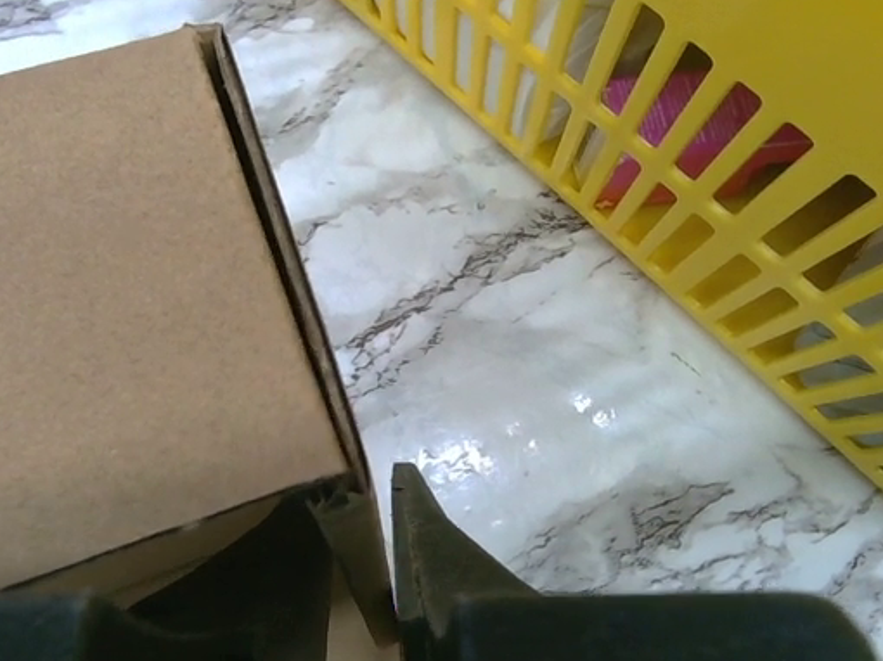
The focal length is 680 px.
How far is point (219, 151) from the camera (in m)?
0.110
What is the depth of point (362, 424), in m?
0.246
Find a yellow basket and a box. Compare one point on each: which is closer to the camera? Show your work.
Yellow basket: pixel (835, 52), depth ≈ 13.4 cm
Box: pixel (89, 385), depth ≈ 9.7 cm
Comparison: 9.7 < 13.4
Answer: box
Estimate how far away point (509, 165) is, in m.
0.274
